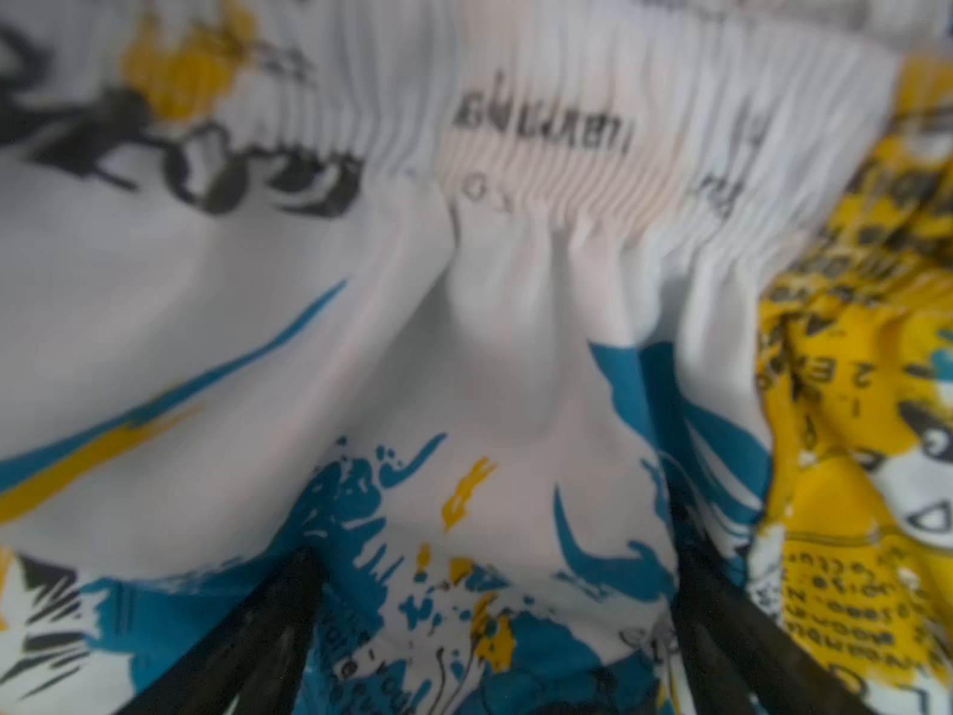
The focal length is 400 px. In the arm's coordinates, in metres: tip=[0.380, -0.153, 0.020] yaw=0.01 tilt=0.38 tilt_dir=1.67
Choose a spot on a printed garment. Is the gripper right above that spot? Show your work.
Printed garment: pixel (553, 204)
Spot straight below the gripper: (493, 577)
Error right in the image ≈ 0.010 m
Error up in the image ≈ 0.072 m
Image right, in the arm's axes = (cos(yaw), sin(yaw)) = (cos(0.01), sin(0.01)) = (1.000, 0.010)
Image up, in the arm's axes = (-sin(yaw), cos(yaw)) = (-0.010, 1.000)
Move = error right × image right + error up × image up = 0.010 × (1.000, 0.010) + 0.072 × (-0.010, 1.000) = (0.009, 0.072) m
Target = tip + move = (0.380, -0.153) + (0.009, 0.072) = (0.389, -0.081) m
Distance to move = √(0.009² + 0.072²) = 0.073 m
Lined up (within 0.02 m)? 0.073 ≥ 0.02, so no
